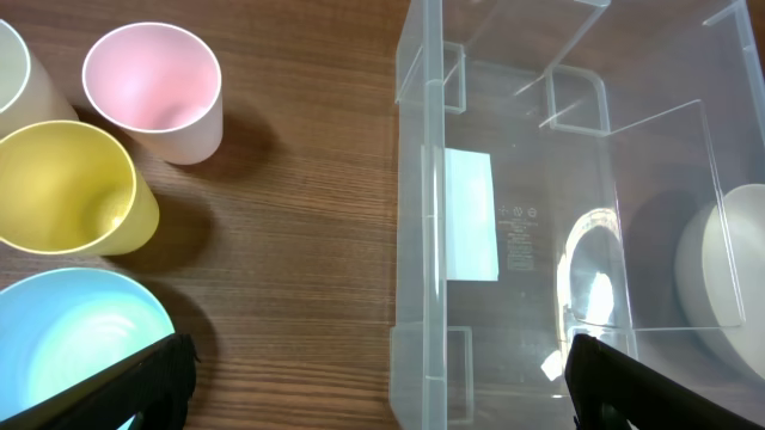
Input: Which lies at a greater distance from the gripper's fingertips, the container at <580, 102> or the pale blue bowl at <84, 317>?
Output: The container.
Input: If the yellow cup at <78, 203> stays put, which way does the container at <580, 102> go to reach it, right or left?
Output: Left.
Input: In relation to the pink cup at <150, 69>, is the container at <580, 102> right or left in the image?
Output: Right.
